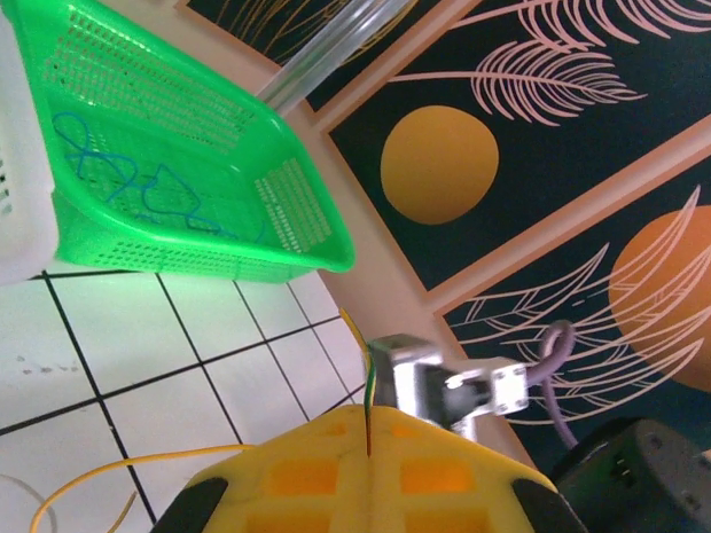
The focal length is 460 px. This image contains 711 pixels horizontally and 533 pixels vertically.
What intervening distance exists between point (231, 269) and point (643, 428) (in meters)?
0.369

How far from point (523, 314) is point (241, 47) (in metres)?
0.556

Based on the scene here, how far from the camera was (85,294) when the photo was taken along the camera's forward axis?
35.0cm

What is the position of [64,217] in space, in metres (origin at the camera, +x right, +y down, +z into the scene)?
(-0.197, -0.033, 0.304)

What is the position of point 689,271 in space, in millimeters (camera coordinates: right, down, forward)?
(415, 6, 558)

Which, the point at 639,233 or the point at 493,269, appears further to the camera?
the point at 493,269

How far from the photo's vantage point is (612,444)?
0.190m

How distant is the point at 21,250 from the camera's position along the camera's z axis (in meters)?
0.217

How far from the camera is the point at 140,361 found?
357 mm

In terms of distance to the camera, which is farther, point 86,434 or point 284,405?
point 284,405

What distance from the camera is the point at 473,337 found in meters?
0.670

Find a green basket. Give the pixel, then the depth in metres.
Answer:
[164,161], 0.518 metres

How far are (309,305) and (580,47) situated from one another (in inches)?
19.59

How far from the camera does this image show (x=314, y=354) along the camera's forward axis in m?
0.559

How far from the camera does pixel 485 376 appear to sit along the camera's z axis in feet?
0.612

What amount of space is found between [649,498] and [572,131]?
543 millimetres

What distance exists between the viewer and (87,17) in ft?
1.322
